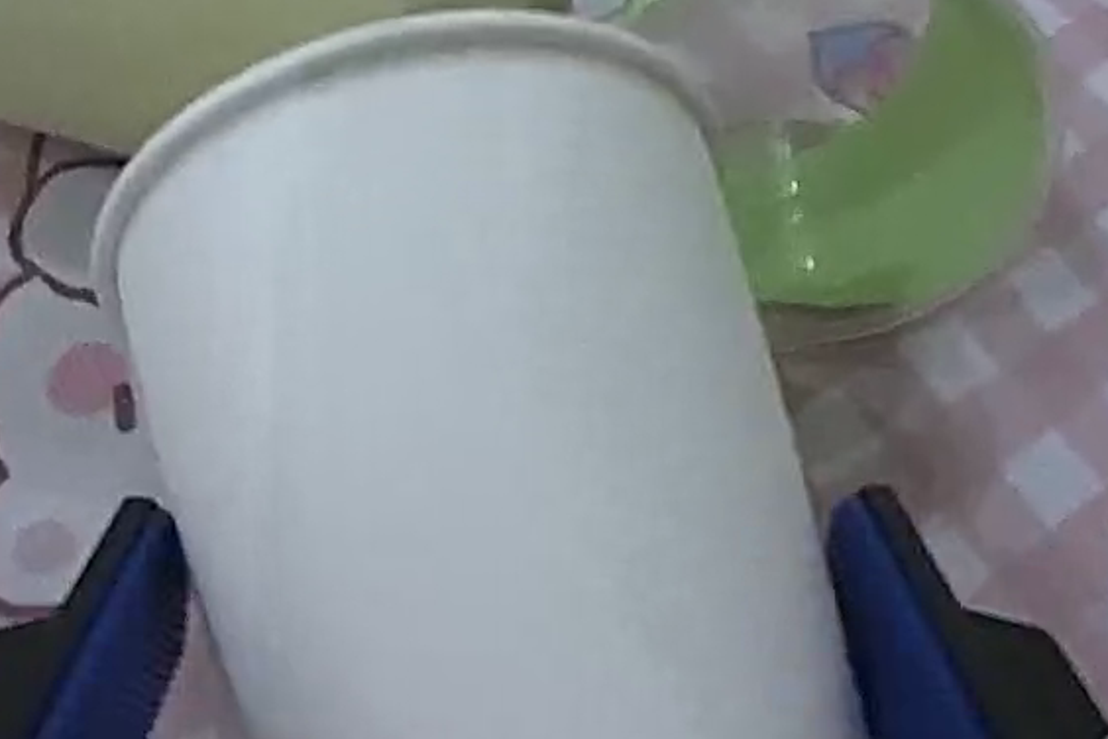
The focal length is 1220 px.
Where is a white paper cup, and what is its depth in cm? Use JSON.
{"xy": [462, 413], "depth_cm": 9.7}
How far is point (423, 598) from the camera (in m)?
0.092
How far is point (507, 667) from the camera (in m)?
0.089
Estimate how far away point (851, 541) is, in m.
0.107
